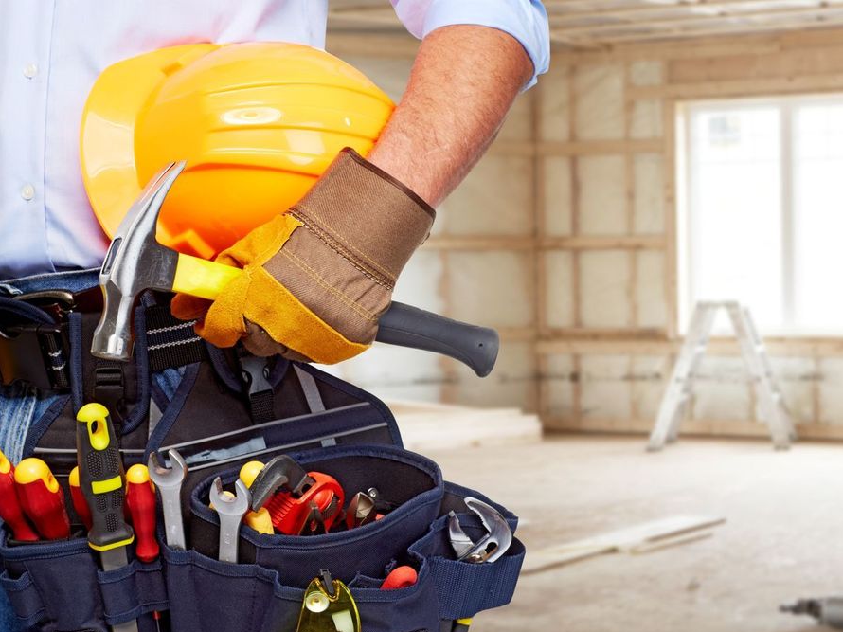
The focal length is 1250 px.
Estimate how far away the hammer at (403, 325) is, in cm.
99.6
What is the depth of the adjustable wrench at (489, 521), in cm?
111.1
